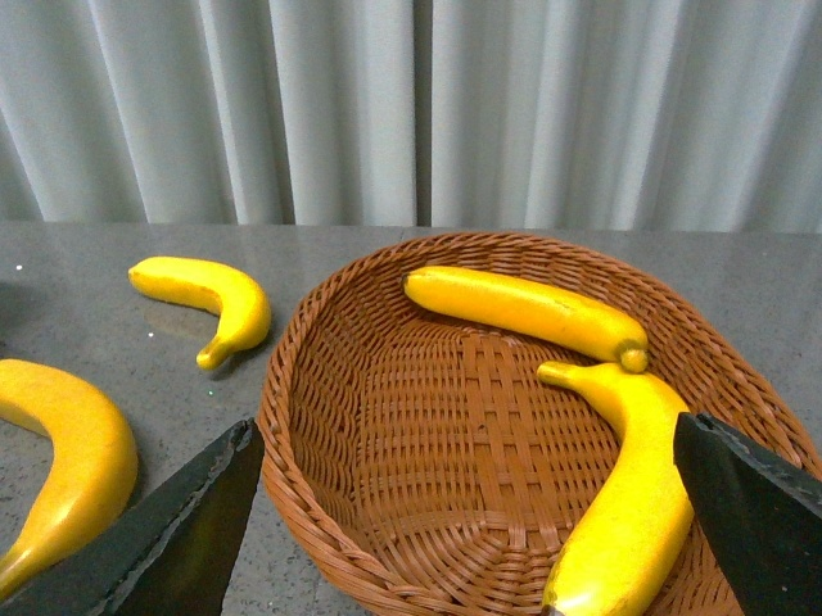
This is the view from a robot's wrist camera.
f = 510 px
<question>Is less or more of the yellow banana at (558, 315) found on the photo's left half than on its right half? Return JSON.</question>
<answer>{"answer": "less"}</answer>
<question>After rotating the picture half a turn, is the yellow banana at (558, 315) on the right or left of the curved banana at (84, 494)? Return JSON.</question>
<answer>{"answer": "left"}</answer>
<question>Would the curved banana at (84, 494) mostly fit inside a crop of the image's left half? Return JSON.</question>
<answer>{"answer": "yes"}</answer>
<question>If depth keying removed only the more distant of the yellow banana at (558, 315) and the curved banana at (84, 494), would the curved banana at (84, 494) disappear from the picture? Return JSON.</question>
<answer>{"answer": "no"}</answer>
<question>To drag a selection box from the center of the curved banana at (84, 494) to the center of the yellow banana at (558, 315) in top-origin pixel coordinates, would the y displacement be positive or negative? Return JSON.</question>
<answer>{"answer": "negative"}</answer>
